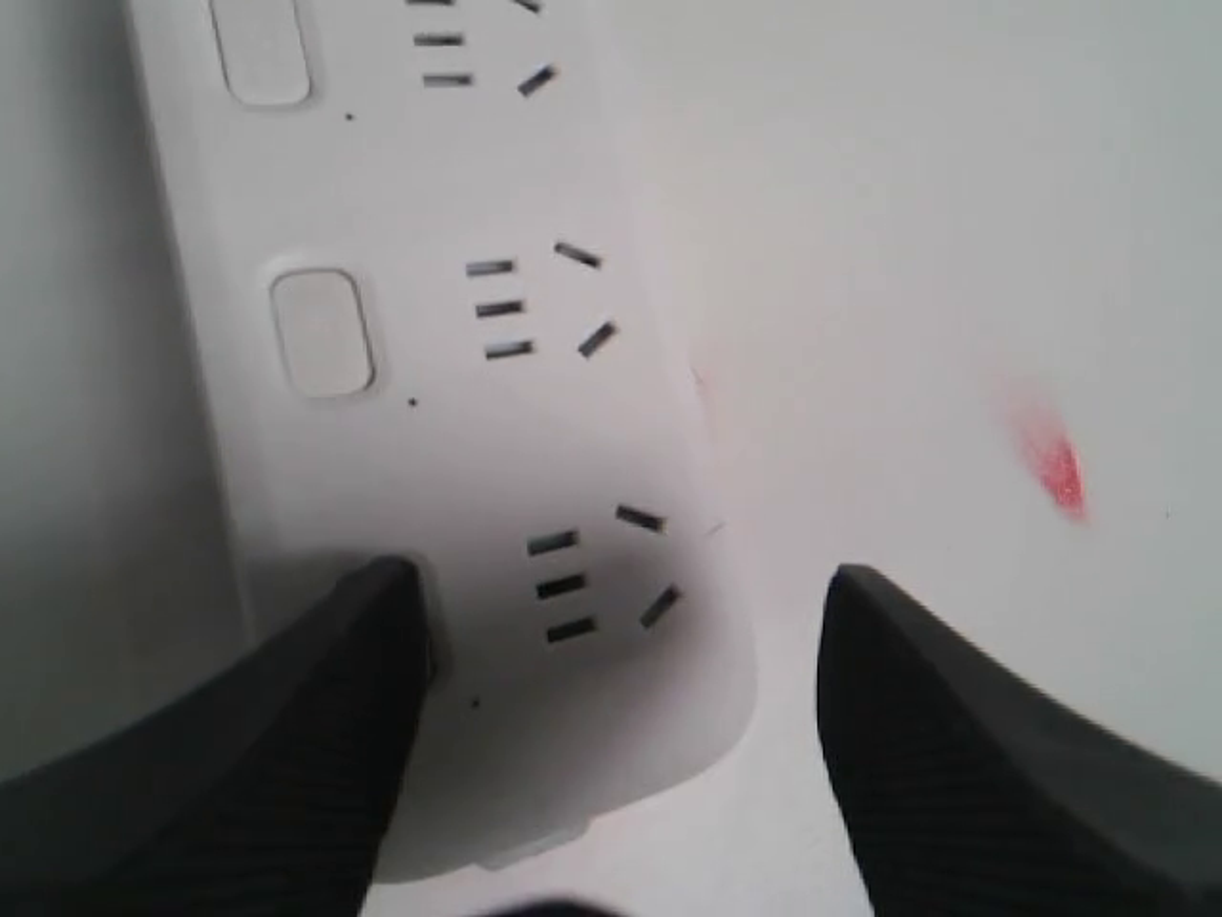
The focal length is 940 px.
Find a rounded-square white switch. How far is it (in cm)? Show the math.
Position in the image: (325, 342)
Edge pixels: (310, 272), (334, 395)
Span in pixels = sqrt((334 - 310)^2 + (395 - 272)^2) = 125 px
True span: about 1.6 cm
Distance from the camera = focal length * true span / span in pixels = 940 * 1.6 / 125 = 12.0 cm
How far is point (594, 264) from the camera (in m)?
0.132
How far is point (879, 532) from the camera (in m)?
0.176
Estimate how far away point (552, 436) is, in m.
0.124
